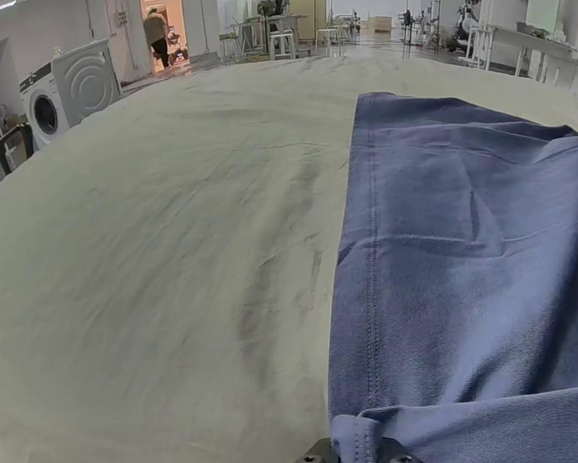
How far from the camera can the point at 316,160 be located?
26.2cm

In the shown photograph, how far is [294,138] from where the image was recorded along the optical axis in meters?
0.310

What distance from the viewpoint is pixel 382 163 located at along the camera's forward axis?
9.23 inches

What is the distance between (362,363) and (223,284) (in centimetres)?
8.2

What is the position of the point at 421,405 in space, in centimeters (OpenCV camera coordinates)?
(4.5, 6.1, 9.2)

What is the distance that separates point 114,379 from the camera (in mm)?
123

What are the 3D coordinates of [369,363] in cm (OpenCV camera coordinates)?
(3.0, 5.0, 11.0)

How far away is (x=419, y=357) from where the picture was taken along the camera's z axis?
0.108 metres

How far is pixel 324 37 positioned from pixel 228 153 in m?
6.745

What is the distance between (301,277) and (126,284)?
10.5cm

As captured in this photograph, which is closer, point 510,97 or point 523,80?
point 510,97

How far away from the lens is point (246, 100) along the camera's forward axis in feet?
1.585

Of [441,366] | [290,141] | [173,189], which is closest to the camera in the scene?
[441,366]

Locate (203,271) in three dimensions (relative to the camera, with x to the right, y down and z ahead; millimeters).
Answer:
(-47, 20, 170)

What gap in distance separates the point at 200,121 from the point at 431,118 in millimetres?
293

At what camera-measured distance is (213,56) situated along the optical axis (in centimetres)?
611.5

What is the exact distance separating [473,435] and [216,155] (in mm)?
298

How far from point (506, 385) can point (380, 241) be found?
9.6 centimetres

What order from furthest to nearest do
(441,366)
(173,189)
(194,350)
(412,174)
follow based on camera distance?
1. (173,189)
2. (412,174)
3. (194,350)
4. (441,366)

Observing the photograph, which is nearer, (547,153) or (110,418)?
(110,418)

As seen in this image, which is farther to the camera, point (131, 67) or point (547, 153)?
point (131, 67)

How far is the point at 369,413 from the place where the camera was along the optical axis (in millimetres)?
93

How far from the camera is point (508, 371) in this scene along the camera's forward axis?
0.297 feet
